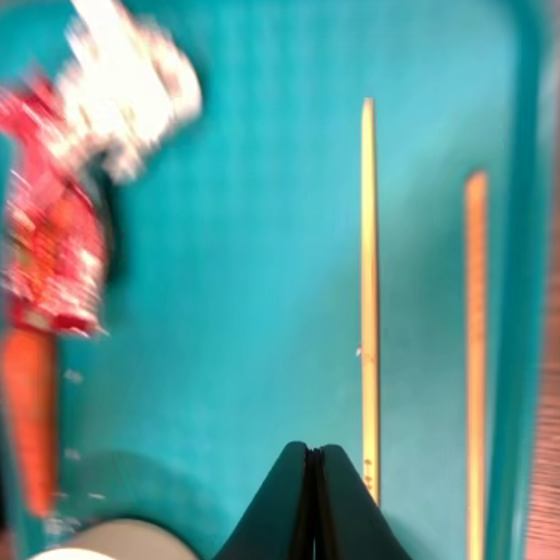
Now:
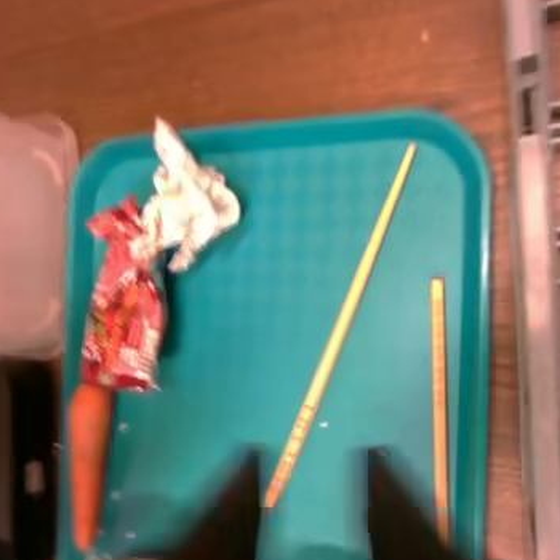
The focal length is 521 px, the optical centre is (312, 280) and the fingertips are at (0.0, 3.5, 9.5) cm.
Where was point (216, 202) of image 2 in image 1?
[166, 75]
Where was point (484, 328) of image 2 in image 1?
[540, 239]
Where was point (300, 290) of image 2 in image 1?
[288, 195]
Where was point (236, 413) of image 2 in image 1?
[213, 354]
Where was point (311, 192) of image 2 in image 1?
[298, 58]
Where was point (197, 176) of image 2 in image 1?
[135, 38]
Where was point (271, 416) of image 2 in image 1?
[258, 355]
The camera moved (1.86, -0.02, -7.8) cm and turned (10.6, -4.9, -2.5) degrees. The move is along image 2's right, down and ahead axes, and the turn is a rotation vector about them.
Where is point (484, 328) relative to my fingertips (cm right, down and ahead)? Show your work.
In image 1: (540, 239)
Lens distortion: small
Without the rotation = (540, 239) rotated by (-10.6, 4.9, 2.5) degrees = (596, 348)
Disparity in x = 596 − 484 = 112 px
Pixels from centre = 596 − 312 = 284 px
Depth = (focal length × move right − pixels from centre × move ahead) ÷ disparity = (521 × 1.86 − 284 × (-7.8)) ÷ 112 = (969.06 − (-2215.2)) ÷ 112 = 3184.26 ÷ 112 = 28.4 cm
Right of the camera = (x − centre x) × depth ÷ focal length = (484 − 312) × 28.4 ÷ 521 = 9.4 cm
Down from the camera = (y − centre y) × depth ÷ focal length = (328 − 280) × 28.4 ÷ 521 = 2.6 cm
Offset = (right, down, depth) − fingertips = (9.4, 2.6, 28.4) − (0.0, 3.5, 9.5) = (9.4, -0.9, 18.9) cm
If I closed now, would that point be between the fingertips? no
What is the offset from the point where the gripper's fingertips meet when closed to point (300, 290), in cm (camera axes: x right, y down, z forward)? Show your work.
In image 1: (288, 195)
Lens distortion: small
Without the rotation = (288, 195) rotated by (-10.6, 4.9, 2.5) degrees = (334, 292)
Disparity in x = 334 − 300 = 34 px
Pixels from centre = 334 − 312 = 22 px
Depth = (focal length × move right − pixels from centre × move ahead) ÷ disparity = (521 × 1.86 − 22 × (-7.8)) ÷ 34 = (969.06 − (-171.6)) ÷ 34 = 1140.66 ÷ 34 = 33.5 cm
Right of the camera = (x − centre x) × depth ÷ focal length = (300 − 312) × 33.5 ÷ 521 = -0.8 cm
Down from the camera = (y − centre y) × depth ÷ focal length = (290 − 280) × 33.5 ÷ 521 = 0.6 cm
Offset = (right, down, depth) − fingertips = (-0.8, 0.6, 33.5) − (0.0, 3.5, 9.5) = (-0.8, -2.9, 24.0) cm
If I closed now, would that point be between the fingertips? no
